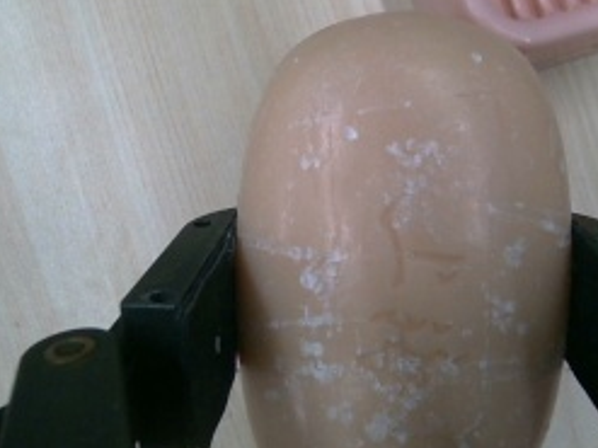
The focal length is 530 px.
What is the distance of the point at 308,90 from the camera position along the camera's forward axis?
7.7cm

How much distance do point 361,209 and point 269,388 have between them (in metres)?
0.032

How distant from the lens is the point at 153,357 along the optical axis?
0.227ft

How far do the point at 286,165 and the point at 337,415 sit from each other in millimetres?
36

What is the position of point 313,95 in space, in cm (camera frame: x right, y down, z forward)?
(0.2, -1.9, 7.6)

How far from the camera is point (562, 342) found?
0.083 m

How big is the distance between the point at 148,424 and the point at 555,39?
139 millimetres

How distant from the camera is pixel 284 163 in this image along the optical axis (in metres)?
0.077

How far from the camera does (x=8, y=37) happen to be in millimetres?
171

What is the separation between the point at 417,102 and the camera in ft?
0.237

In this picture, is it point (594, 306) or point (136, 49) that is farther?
point (136, 49)

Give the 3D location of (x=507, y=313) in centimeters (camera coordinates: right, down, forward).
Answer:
(3.0, 1.3, 7.3)

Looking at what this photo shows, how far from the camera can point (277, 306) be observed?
0.078 metres

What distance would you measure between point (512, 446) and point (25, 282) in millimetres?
150

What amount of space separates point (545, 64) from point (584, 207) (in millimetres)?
51

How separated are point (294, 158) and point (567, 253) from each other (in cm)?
4.6

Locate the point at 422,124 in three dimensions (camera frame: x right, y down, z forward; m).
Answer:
(0.017, -0.014, 0.072)

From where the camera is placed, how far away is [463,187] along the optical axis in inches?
2.81

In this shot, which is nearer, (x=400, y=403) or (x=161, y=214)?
(x=400, y=403)

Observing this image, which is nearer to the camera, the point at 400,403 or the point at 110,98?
the point at 400,403

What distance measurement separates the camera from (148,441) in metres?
0.074
